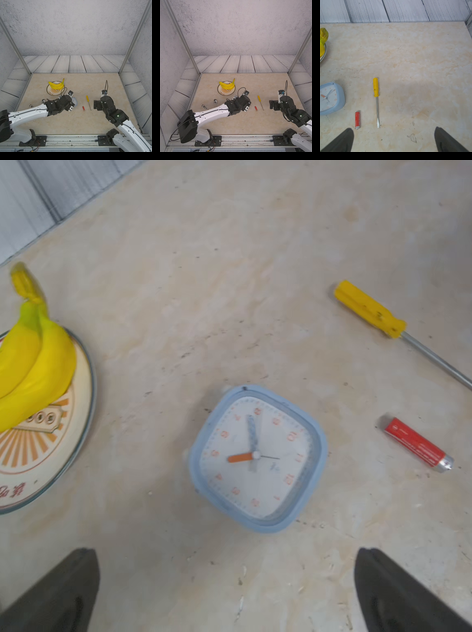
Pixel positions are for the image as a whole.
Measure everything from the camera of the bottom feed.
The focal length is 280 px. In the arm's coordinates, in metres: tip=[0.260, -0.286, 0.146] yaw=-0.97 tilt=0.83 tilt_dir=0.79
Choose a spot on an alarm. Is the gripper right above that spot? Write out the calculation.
Alarm: pixel (258, 459)
Going straight down, the gripper lands at: (247, 529)
Error right in the picture ≈ 0.010 m
Error up in the picture ≈ 0.044 m
Picture right, in the arm's axes = (cos(yaw), sin(yaw)) = (cos(-0.97), sin(-0.97)) = (0.565, -0.825)
Picture up, in the arm's axes = (-sin(yaw), cos(yaw)) = (0.825, 0.565)
Move = error right × picture right + error up × picture up = 0.010 × (0.565, -0.825) + 0.044 × (0.825, 0.565) = (0.042, 0.017) m
New position = tip + move = (0.260, -0.286) + (0.042, 0.017) = (0.302, -0.269) m
Distance to move = √(0.042² + 0.017²) = 0.045 m
Lined up (within 0.02 m)? 0.045 ≥ 0.02, so no
